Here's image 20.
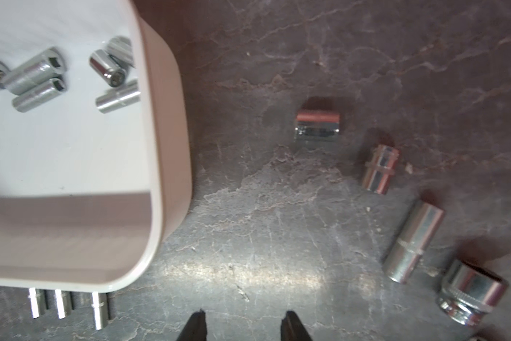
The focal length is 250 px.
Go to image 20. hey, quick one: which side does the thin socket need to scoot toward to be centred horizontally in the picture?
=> right
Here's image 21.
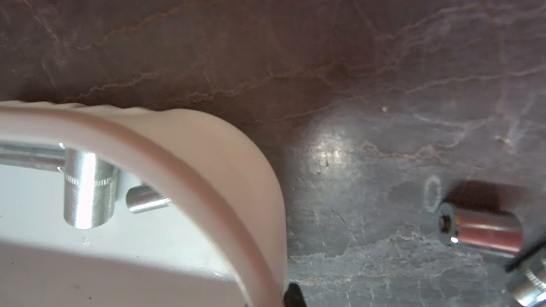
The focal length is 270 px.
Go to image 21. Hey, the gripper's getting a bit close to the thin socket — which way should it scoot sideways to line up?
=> right
